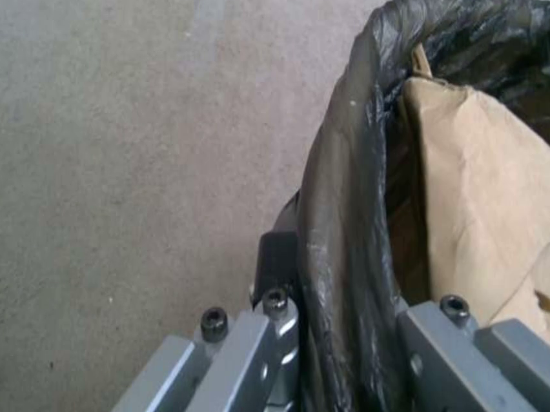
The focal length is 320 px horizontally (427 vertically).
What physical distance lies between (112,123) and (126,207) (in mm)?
99

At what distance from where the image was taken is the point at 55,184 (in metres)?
0.364

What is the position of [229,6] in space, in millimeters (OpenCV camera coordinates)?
(-78, -262, 558)

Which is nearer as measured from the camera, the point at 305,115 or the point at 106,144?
the point at 106,144

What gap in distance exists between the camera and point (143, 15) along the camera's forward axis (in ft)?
1.663

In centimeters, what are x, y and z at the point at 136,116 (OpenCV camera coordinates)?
(-18.2, -8.9, 42.4)

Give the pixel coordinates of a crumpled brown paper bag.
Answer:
[492,191]

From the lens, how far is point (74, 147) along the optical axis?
0.389m

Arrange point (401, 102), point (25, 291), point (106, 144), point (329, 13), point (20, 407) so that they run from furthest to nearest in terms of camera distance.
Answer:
point (329, 13) → point (106, 144) → point (25, 291) → point (20, 407) → point (401, 102)

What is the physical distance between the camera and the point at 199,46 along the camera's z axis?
50.1cm

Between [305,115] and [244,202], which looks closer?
[244,202]

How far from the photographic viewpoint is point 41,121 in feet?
1.299

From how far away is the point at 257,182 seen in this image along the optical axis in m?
0.419

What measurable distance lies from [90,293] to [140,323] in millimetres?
56

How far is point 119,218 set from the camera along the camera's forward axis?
361mm

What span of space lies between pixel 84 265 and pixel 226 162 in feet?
0.604

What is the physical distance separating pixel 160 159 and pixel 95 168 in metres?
0.073

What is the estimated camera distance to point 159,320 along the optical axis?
32.4cm
